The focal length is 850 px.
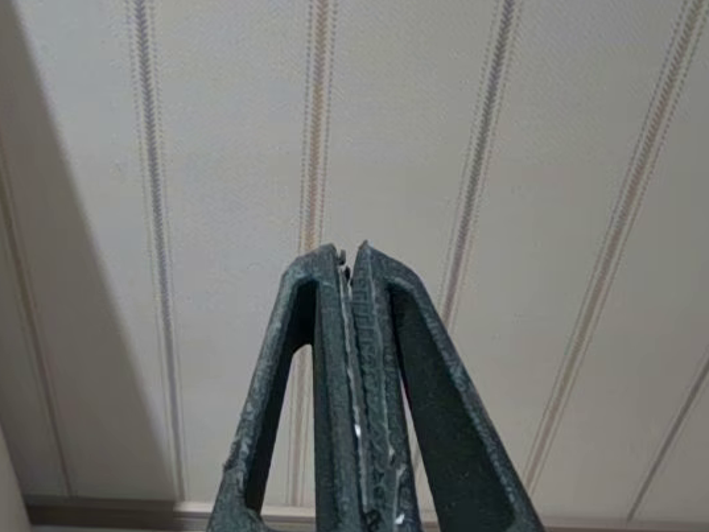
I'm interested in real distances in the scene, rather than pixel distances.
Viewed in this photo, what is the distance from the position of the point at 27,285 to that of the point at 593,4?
468 mm

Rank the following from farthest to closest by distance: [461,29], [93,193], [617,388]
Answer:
[617,388] → [93,193] → [461,29]

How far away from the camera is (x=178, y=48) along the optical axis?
0.549m

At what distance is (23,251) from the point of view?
0.654m

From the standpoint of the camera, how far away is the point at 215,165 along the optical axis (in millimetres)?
603

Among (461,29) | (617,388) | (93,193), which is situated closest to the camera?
(461,29)

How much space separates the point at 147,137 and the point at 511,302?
304mm

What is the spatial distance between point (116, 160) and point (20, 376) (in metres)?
0.265

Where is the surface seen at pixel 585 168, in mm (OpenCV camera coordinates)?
(155, -66, 598)

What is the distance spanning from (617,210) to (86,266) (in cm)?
40.2

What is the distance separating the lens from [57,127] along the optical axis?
587 mm

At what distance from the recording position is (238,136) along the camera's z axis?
588 millimetres

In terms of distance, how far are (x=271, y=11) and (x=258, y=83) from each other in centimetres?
5.0

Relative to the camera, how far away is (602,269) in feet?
2.145

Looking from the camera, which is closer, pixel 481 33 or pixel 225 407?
pixel 481 33

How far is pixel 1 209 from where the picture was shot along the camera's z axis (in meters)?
0.627

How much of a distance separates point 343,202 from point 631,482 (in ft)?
1.354

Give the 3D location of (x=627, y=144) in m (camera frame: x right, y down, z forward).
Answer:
(0.179, -0.080, 0.586)

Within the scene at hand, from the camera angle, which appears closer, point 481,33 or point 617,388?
point 481,33

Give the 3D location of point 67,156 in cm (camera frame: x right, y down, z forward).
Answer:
(-20.8, -7.9, 60.2)

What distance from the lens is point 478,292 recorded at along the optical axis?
669 mm

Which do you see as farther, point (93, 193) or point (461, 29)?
point (93, 193)

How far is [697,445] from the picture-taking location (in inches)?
30.64
